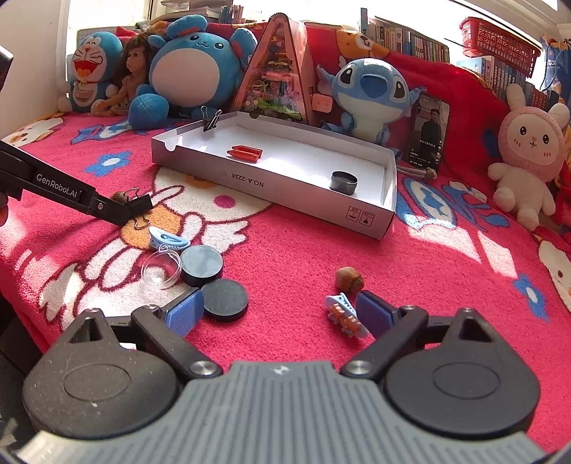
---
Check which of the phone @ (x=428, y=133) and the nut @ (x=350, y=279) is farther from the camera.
the phone
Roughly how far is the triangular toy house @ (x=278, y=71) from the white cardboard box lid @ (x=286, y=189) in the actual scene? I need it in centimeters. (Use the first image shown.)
32.3cm
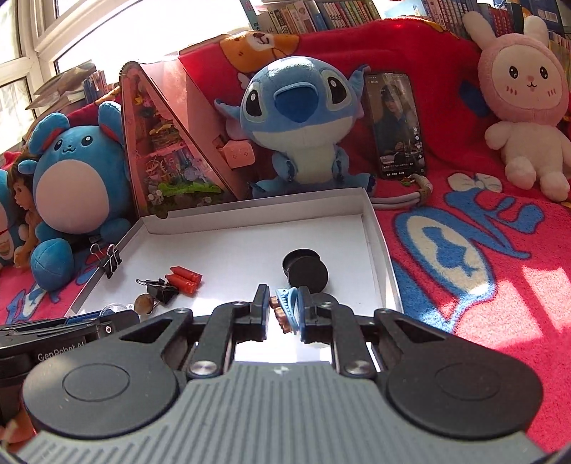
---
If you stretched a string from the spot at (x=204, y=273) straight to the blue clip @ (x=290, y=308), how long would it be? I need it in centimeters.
16.8cm
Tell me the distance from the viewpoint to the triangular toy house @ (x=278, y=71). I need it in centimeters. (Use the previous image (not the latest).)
45.2cm
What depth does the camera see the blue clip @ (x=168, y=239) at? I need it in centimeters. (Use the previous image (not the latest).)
19.6cm
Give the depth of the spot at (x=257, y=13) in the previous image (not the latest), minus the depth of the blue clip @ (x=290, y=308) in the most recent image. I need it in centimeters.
47.1cm
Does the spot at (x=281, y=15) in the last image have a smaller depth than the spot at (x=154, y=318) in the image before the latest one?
no
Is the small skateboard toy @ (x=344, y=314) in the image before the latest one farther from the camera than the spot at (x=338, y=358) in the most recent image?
yes
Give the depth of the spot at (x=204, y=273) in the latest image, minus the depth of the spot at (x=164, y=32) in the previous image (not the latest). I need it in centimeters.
-18.6cm
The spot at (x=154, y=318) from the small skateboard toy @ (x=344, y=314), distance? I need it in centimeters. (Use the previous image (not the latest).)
12.1cm
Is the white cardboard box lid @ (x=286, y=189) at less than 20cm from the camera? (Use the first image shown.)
no
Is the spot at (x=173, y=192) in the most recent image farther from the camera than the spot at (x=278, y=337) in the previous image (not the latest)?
yes
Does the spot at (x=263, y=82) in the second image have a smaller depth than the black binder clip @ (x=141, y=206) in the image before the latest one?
no
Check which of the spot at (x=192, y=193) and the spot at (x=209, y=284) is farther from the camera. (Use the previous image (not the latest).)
the spot at (x=192, y=193)
